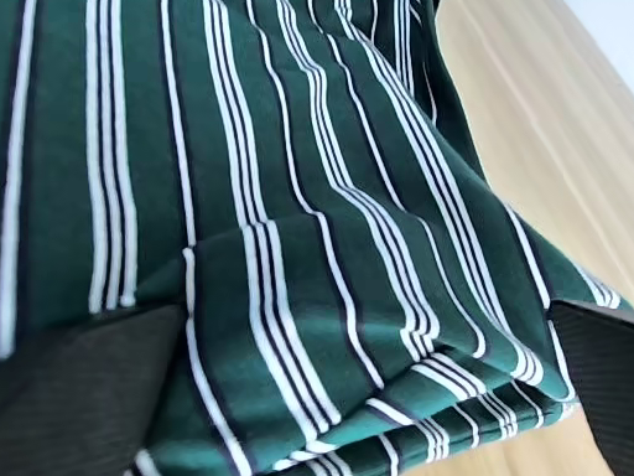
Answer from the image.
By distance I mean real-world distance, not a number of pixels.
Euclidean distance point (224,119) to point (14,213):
6.4 cm
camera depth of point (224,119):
12.8 cm
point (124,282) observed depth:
8.8 cm
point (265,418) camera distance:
8.0 cm
